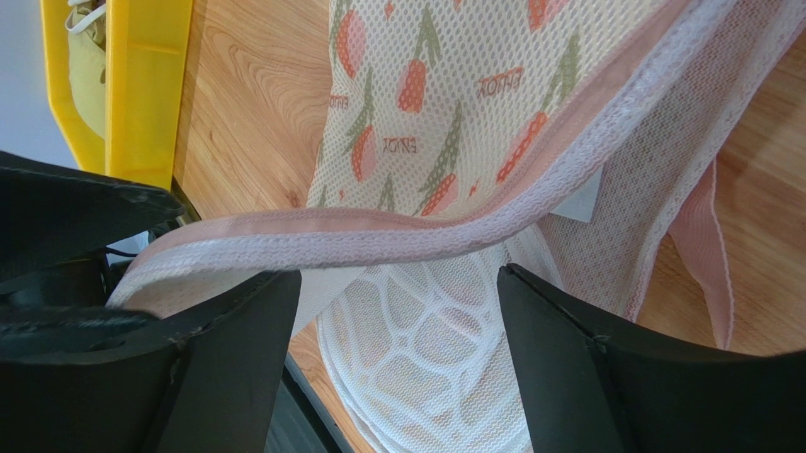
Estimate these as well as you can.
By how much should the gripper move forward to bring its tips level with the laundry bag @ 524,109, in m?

0.031m.

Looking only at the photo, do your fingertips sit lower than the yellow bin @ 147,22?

Yes.

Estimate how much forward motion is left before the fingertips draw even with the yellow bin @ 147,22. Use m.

0.242m.

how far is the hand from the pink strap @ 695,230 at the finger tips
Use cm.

10.1cm.

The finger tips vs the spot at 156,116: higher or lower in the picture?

Lower.

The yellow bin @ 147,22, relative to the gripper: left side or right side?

Left.

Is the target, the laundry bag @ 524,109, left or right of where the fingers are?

Right.

